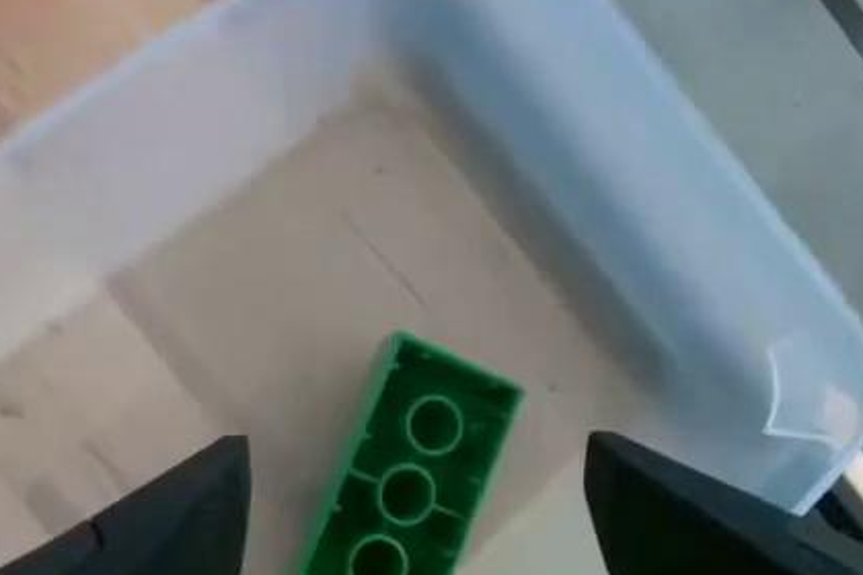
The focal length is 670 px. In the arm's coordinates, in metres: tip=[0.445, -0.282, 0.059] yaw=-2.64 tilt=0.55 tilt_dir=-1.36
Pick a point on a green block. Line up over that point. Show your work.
Green block: at (405, 497)
Going straight down, the gripper lands at: (378, 458)
Offset right in the picture ≈ 0.006 m
Offset up in the picture ≈ -0.009 m
Picture right, in the arm's axes = (cos(yaw), sin(yaw)) = (cos(-2.64), sin(-2.64)) = (-0.877, -0.481)
Picture up, in the arm's axes = (-sin(yaw), cos(yaw)) = (0.481, -0.877)
Move = offset right * picture right + offset up * picture up = 0.006 * (-0.877, -0.481) + (-0.009) * (0.481, -0.877) = (-0.010, 0.005) m
Target = tip + move = (0.445, -0.282) + (-0.010, 0.005) = (0.435, -0.277) m
Length of the move = sqrt((-0.010)^2 + 0.005^2) = 0.011 m
Already lined up (within 0.02 m)? 0.011 < 0.02, so yes
